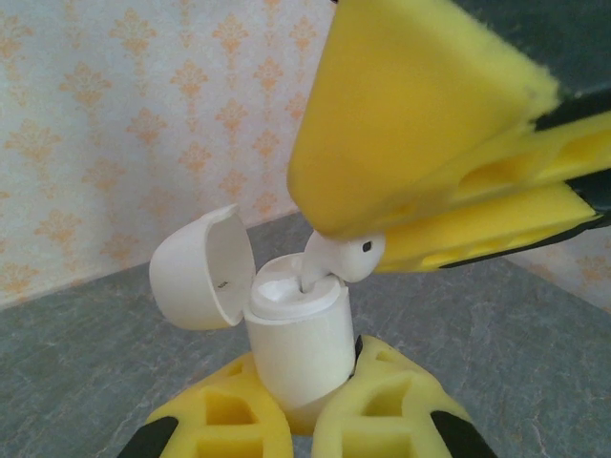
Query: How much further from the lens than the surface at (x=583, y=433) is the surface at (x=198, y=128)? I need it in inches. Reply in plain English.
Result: Looks like 6.7 in.
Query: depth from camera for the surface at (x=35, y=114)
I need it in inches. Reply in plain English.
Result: I'd say 18.1 in.
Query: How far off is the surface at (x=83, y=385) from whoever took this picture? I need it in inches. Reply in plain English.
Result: It's about 17.1 in away.
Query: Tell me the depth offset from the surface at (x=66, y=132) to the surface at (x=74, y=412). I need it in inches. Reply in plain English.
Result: -3.3 in.
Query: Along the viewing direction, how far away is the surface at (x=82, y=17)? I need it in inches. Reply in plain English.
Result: 17.6 in, roughly.
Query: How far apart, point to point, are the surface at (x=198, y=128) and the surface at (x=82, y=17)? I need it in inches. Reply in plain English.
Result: Around 8.1 in.
